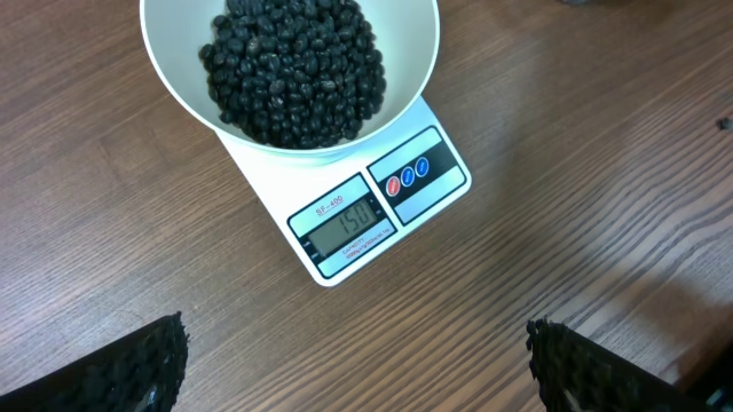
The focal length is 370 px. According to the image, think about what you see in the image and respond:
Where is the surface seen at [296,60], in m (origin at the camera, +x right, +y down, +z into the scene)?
(-0.048, -0.099, 0.249)

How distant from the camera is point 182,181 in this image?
286mm

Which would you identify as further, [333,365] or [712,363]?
[712,363]

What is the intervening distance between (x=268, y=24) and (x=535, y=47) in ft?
0.822

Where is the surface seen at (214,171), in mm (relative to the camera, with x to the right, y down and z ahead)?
(-120, -28, 291)

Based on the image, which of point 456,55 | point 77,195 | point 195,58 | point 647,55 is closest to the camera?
point 195,58

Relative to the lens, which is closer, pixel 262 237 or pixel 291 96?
pixel 291 96

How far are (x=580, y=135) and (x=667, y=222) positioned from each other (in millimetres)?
119

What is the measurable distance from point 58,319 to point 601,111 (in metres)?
0.485

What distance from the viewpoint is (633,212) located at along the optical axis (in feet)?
1.136

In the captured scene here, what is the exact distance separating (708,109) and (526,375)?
0.330 meters

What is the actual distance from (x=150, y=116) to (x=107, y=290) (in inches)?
5.30

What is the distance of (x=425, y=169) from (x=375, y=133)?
10.1 cm

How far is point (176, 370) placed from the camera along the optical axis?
9.1cm

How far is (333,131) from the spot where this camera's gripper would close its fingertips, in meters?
0.186

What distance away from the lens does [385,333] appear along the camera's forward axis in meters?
0.295

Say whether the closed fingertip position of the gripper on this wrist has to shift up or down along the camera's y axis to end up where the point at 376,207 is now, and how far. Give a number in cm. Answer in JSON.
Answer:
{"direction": "up", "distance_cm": 3.3}

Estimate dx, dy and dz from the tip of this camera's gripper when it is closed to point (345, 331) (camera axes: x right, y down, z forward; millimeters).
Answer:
(-17, 64, 195)

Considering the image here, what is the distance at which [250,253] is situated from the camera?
28.7 centimetres

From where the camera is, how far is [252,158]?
0.272m

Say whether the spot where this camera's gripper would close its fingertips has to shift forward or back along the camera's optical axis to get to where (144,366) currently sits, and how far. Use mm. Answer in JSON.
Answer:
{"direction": "back", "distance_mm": 18}

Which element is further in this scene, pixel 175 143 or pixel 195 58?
pixel 175 143

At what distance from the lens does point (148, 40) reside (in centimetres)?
19.2

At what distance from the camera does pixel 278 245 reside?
291 mm

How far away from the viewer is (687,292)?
1.128 feet

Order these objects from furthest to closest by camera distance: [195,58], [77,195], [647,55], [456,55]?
[647,55]
[456,55]
[77,195]
[195,58]

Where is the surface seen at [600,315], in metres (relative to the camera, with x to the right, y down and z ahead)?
(0.206, 0.096, 0.327)
